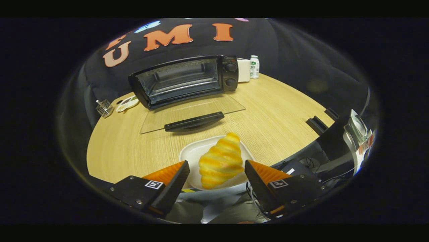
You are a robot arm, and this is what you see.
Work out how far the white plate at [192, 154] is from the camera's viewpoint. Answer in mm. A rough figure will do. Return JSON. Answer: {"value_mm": 179}
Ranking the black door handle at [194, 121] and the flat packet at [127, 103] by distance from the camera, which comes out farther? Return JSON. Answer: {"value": "flat packet"}
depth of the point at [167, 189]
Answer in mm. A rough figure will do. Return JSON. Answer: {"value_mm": 74}
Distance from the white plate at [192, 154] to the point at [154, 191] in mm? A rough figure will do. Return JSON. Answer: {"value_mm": 120}
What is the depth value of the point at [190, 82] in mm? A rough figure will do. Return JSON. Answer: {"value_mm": 291}
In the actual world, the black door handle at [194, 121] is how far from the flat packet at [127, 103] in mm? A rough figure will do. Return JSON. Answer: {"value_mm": 386}
